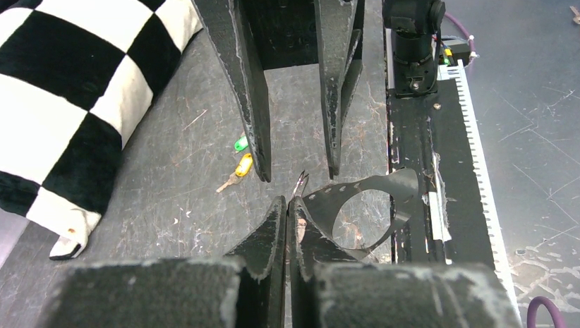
| farther target (the spot at pixel (219, 117), the spot at pixel (470, 229)) | the spot at pixel (219, 117) |
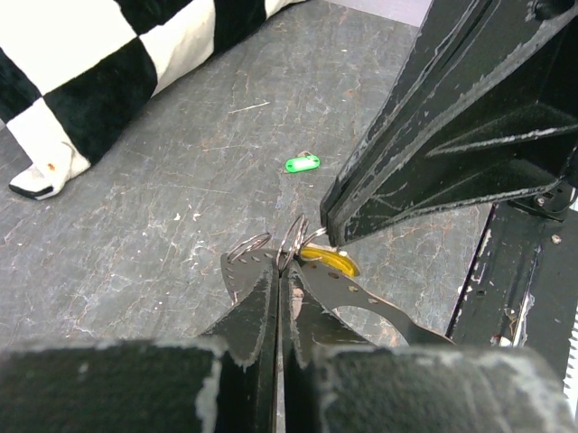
| farther target (the spot at pixel (107, 34), the spot at pixel (323, 40)) | the spot at pixel (323, 40) |
